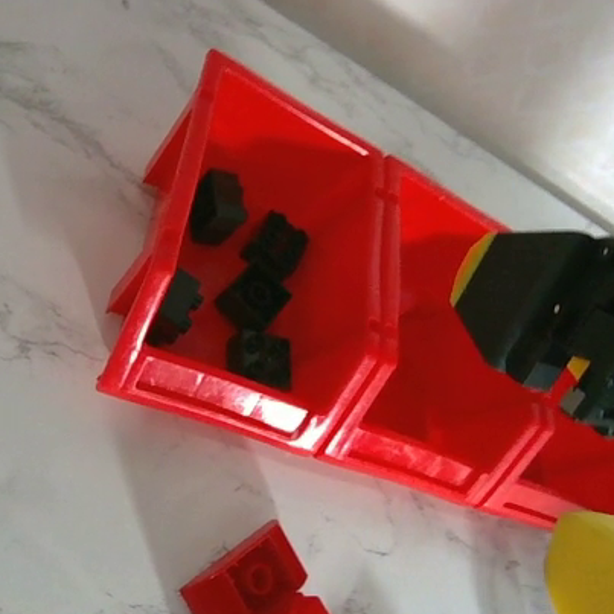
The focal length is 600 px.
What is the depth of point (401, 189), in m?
0.365
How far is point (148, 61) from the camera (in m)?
0.393
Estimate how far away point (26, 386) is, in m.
0.281
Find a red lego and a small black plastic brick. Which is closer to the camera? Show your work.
Red lego: pixel (241, 588), depth ≈ 28.1 cm
Small black plastic brick: pixel (218, 212), depth ≈ 33.4 cm
Depths: 28.1 < 33.4
Closer: red lego
